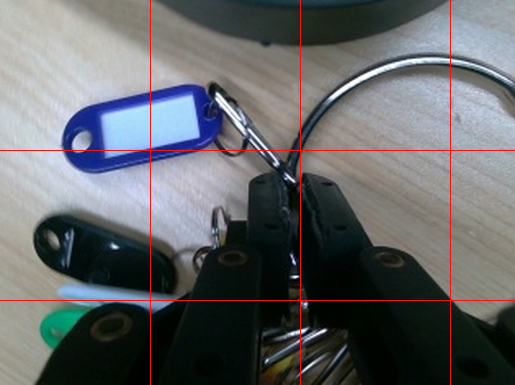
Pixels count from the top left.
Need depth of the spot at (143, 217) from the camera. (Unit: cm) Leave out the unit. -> 11.5
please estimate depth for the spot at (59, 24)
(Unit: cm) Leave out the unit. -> 10.8
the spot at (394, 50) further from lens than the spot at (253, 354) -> yes
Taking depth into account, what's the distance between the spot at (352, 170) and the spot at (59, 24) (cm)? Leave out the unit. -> 10.0
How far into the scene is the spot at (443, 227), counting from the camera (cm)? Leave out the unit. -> 10.7
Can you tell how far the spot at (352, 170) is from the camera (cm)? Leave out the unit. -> 10.7
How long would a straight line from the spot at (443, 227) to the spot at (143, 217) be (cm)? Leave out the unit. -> 9.4
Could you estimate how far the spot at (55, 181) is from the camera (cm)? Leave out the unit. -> 11.6
